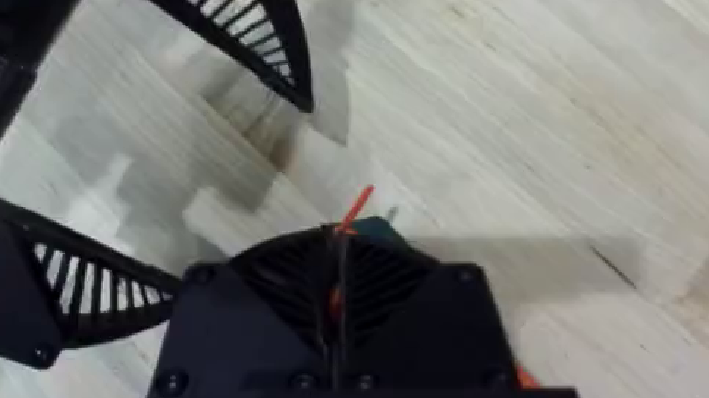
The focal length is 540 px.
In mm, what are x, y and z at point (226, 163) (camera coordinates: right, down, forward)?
(-80, -22, 332)

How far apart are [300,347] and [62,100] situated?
0.952 ft

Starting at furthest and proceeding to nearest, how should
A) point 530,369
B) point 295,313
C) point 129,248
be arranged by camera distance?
point 129,248
point 530,369
point 295,313

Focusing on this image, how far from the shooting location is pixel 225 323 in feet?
0.478

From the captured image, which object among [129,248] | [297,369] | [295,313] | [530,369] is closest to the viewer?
[297,369]

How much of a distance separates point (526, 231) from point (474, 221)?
0.029m

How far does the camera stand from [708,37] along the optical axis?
0.319 metres

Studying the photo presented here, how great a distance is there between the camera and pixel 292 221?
0.325 m

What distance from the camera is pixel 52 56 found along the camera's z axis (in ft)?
1.139

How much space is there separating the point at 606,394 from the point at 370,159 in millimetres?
185

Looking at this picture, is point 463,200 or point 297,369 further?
point 463,200

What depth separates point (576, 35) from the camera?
0.325 m

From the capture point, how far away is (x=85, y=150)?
13.34 inches

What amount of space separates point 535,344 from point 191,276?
0.218 m

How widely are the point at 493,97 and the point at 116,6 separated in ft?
0.823

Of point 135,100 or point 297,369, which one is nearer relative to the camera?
point 297,369

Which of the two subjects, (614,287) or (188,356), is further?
(614,287)

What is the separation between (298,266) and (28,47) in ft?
0.351

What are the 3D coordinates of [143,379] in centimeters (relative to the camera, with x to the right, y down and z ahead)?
(-12.8, 11.0, 32.1)

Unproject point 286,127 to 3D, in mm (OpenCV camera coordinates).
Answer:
(-42, -45, 331)

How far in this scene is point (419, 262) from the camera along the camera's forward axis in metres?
0.172

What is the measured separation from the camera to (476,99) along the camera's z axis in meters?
0.325

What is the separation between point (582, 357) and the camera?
0.305 m
